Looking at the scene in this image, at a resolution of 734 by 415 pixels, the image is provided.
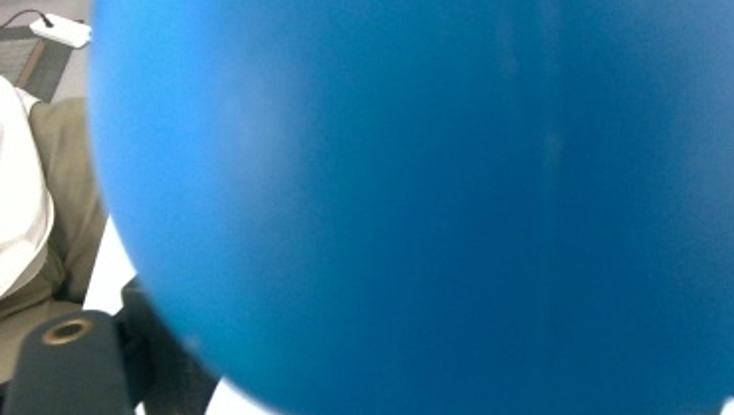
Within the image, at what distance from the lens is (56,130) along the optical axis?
362 mm

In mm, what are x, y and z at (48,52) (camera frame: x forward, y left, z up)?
(1347, 994, 484)

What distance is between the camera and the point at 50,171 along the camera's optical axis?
1.154 feet

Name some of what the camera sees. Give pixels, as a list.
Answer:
- bottle (451, 191)

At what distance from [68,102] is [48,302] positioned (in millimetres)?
176

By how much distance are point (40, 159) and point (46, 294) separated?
0.356 feet

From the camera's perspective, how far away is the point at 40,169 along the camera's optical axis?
0.342 m

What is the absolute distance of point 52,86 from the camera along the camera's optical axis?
4.099 ft

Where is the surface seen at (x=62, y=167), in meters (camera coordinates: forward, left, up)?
(0.356, 0.250, 0.033)

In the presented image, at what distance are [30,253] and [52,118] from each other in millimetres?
125

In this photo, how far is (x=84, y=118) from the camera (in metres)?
0.377

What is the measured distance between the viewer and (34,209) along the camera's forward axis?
1.052 ft

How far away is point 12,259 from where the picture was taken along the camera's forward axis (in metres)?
0.304

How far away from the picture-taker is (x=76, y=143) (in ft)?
1.198
